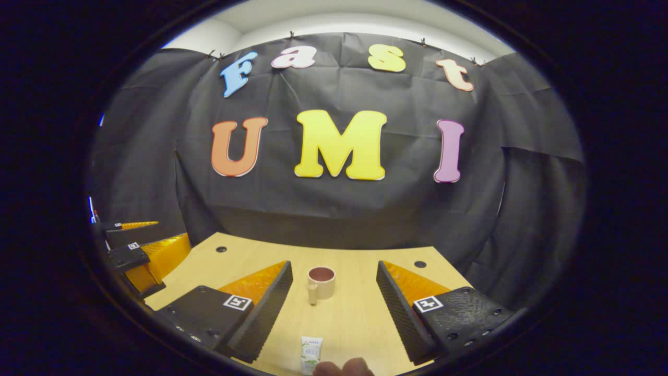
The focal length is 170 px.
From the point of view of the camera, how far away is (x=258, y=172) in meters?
0.715

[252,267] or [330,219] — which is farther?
[330,219]

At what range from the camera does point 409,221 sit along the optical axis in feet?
2.387

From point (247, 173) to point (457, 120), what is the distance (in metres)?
1.099

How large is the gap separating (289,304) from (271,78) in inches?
44.72

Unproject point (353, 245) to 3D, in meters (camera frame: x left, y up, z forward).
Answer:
(-0.090, -0.293, 0.778)

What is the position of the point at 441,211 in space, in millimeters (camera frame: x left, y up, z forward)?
(-524, -104, 702)

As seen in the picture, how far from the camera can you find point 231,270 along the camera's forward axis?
0.496 m

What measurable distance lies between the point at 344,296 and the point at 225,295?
510 mm

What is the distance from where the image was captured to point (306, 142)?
2.263ft

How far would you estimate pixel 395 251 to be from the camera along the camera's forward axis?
2.487 ft

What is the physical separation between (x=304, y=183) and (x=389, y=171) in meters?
0.368

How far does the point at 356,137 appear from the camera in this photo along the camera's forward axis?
67.3 cm

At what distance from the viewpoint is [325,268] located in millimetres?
460

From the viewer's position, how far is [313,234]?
0.766 metres

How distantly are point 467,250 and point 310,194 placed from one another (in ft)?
3.331

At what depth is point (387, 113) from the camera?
2.149 feet

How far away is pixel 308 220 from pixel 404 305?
0.697 metres

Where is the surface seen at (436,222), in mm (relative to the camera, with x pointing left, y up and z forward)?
(-506, -167, 718)
